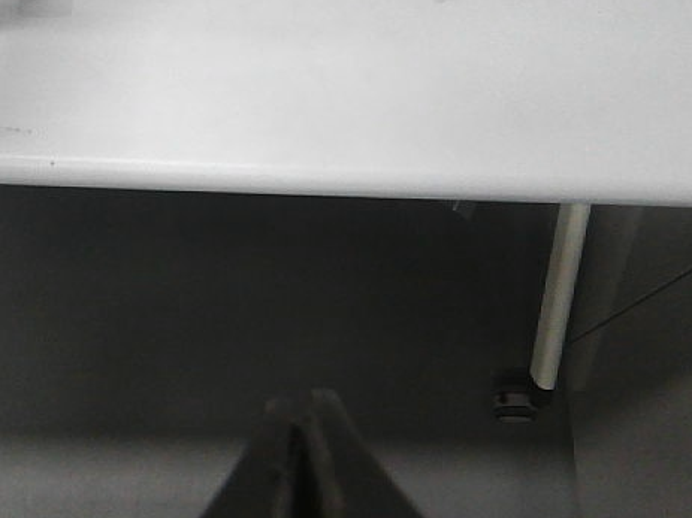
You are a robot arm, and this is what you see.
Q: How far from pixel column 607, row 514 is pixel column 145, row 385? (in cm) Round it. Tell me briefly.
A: ~64 cm
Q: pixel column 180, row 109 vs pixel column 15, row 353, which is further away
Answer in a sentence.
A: Pixel column 15, row 353 is the more distant one.
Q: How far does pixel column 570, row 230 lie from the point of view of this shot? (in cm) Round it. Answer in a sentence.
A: It's about 93 cm away.
